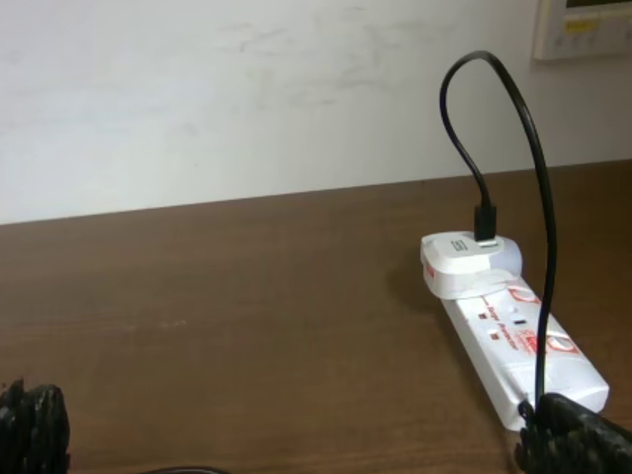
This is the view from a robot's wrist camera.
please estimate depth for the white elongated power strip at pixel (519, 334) 33.1 centimetres
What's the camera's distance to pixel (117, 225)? 58.5 centimetres
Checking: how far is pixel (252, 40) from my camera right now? 54.2 centimetres
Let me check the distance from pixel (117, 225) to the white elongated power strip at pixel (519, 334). 46.5 centimetres
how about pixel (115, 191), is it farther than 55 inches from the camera No
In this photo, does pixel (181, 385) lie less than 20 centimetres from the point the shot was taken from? No
